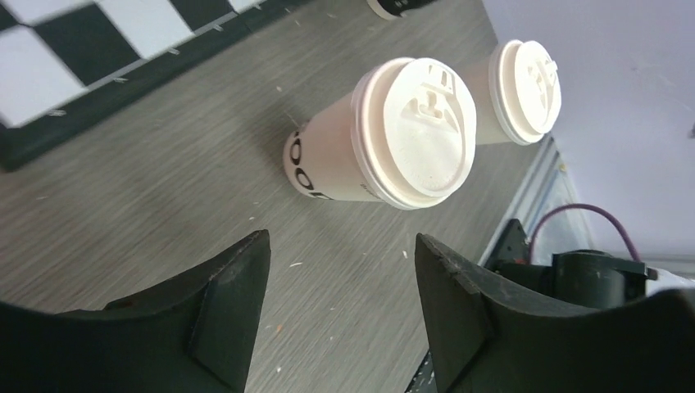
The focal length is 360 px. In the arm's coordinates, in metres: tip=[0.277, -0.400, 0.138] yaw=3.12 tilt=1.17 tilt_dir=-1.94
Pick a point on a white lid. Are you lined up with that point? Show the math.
White lid: at (430, 119)
Going straight down, the gripper lands at: (229, 248)
Error right in the image ~ 0.063 m
Error up in the image ~ 0.071 m
Image right, in the arm's axes = (cos(yaw), sin(yaw)) = (cos(3.12), sin(3.12)) = (-1.000, 0.022)
Image up, in the arm's axes = (-sin(yaw), cos(yaw)) = (-0.022, -1.000)
Move = error right * image right + error up * image up = 0.063 * (-1.000, 0.022) + 0.071 * (-0.022, -1.000) = (-0.065, -0.070) m
New position = tip + move = (0.277, -0.400) + (-0.065, -0.070) = (0.212, -0.470) m
Distance to move = sqrt((-0.065)**2 + (-0.070)**2) = 0.096 m
Lined up (within 0.02 m)? 0.096 >= 0.02, so no
